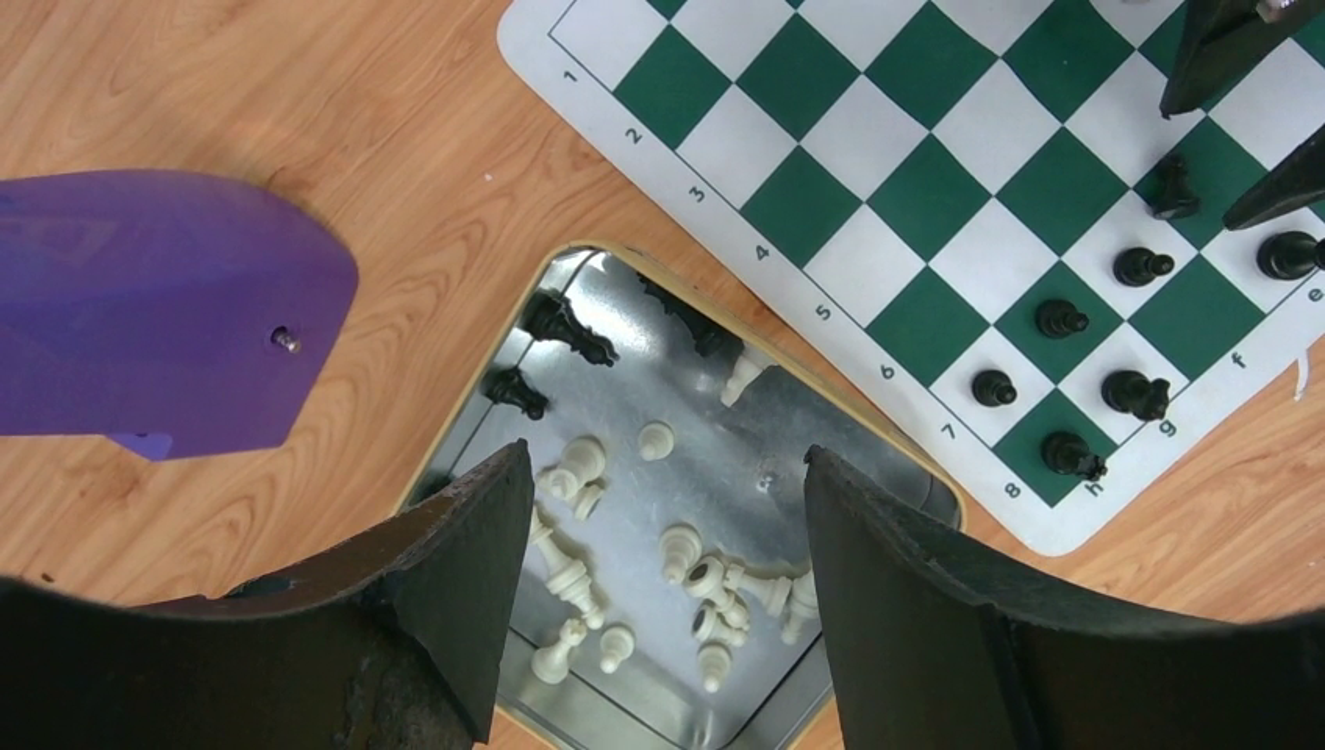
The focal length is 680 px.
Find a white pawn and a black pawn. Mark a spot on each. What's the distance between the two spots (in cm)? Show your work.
White pawn: at (549, 664), depth ≈ 30.8 cm
Black pawn: at (1138, 266), depth ≈ 26.3 cm
Gap across the image ≈ 29.6 cm
Depth gap = 30.8 − 26.3 = 4.5 cm
Straight-line distance = √(gap across the image² + depth gap²) = √(29.6² + 4.5²) = 29.9 cm
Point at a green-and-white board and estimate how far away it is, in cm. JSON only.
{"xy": [899, 149], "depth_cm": 27.5}
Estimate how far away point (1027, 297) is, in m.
0.28
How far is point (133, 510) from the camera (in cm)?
34.9
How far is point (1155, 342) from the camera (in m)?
0.27
